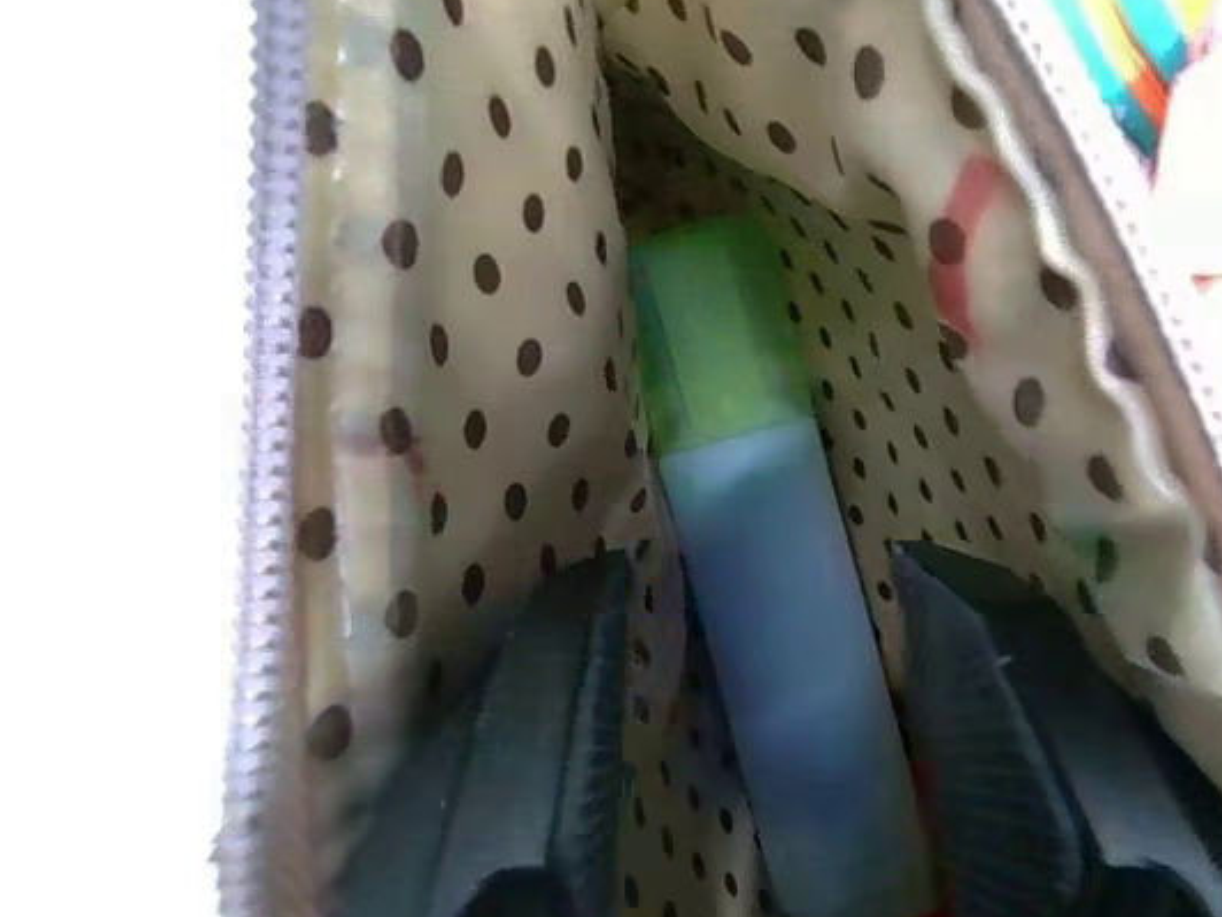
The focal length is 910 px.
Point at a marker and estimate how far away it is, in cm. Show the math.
Position in the image: (770, 686)
Endpoints: (695, 601), (853, 560)
Apparent size = sqrt((853 - 695)^2 + (601 - 560)^2) = 163 px
Actual size ≈ 2.2 cm
Distance from the camera = focal length * actual size / apparent size = 910 * 2.2 / 163 = 12.3 cm
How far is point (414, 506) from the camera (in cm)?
7.1
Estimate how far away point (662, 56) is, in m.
0.102
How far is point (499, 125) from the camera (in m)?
0.075
